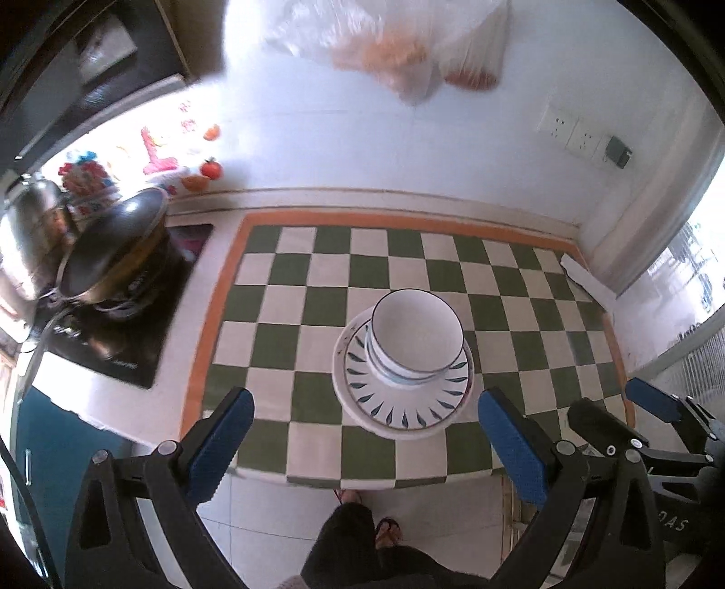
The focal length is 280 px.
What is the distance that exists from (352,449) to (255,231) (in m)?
0.47

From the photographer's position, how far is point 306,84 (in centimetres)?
37.5

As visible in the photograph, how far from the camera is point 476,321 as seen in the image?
0.48 metres

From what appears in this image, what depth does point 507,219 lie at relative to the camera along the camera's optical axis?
2.042 ft

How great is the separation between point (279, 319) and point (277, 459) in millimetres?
227

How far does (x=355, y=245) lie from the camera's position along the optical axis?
21.64 inches

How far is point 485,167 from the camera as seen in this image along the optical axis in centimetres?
51.9

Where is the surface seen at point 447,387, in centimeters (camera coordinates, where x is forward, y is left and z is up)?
(38.2, -11.7, -11.4)

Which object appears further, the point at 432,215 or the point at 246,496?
the point at 246,496

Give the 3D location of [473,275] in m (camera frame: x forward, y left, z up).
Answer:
(0.532, -0.216, 0.068)

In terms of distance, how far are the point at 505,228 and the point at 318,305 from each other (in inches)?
19.81

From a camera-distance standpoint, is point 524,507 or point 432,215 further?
point 524,507

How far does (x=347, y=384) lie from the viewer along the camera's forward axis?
1.202 feet

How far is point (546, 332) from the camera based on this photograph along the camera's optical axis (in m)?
0.48

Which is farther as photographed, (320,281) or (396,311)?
(320,281)

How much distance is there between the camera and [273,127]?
45.0cm

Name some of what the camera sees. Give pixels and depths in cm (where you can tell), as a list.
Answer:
- stove (113, 335)
- dark wok (113, 244)
- steel pot (31, 235)
- green-and-white checked counter (289, 313): 46.2 cm

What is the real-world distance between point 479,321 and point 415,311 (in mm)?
200
